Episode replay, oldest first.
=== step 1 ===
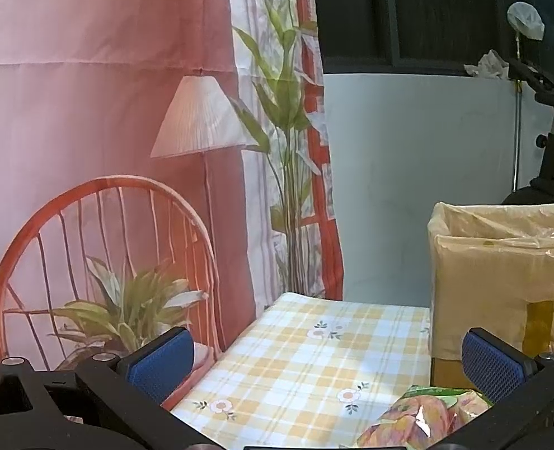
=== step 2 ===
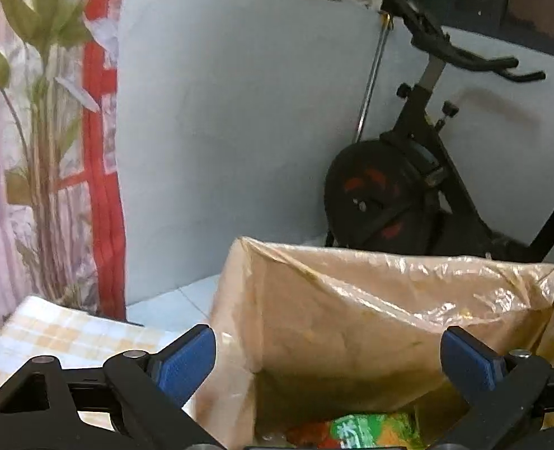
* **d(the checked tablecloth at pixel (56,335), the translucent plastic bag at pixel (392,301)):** 16 inches
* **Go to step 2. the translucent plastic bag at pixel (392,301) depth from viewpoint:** 12 inches
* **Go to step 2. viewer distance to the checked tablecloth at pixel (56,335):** 18 inches
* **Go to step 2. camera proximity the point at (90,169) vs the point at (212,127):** the point at (90,169)
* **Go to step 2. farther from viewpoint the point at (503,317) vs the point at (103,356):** the point at (103,356)
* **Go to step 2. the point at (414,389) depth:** 13 inches
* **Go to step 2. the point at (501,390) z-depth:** 3 inches
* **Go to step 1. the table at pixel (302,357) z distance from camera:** 24 inches
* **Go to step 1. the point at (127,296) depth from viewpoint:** 20 inches
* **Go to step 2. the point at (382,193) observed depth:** 54 inches
